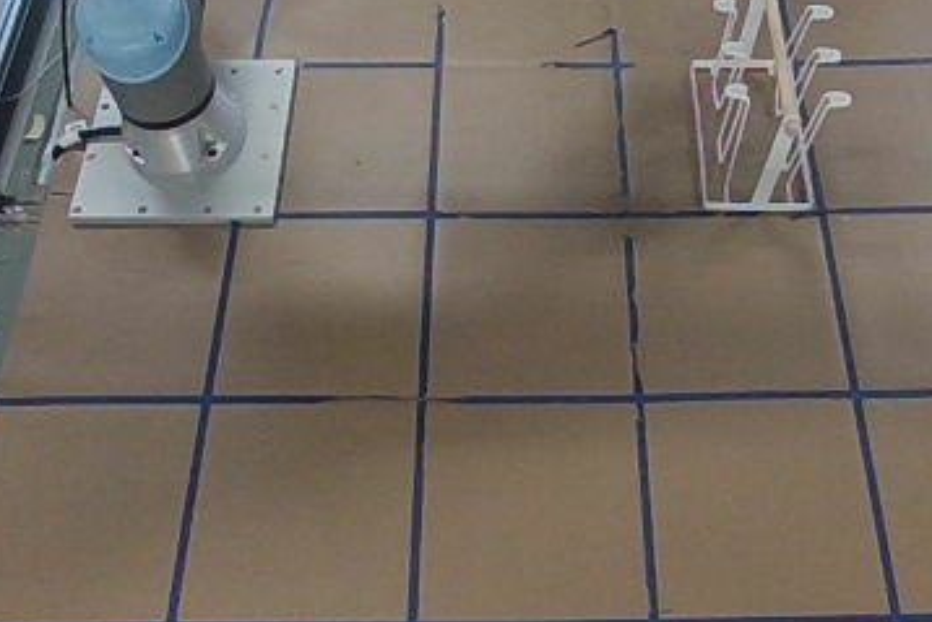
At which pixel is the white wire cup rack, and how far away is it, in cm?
(756, 131), 122.8 cm
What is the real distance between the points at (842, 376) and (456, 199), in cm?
49.6
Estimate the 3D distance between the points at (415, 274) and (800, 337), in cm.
45.1
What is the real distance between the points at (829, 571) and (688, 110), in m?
0.59
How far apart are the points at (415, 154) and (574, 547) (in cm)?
52.8
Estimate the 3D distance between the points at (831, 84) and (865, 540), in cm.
59.8
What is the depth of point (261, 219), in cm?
117.3
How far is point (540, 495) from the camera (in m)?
1.00
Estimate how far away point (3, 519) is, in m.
1.00
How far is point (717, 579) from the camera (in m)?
0.96
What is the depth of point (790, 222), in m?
1.17
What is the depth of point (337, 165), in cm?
122.0
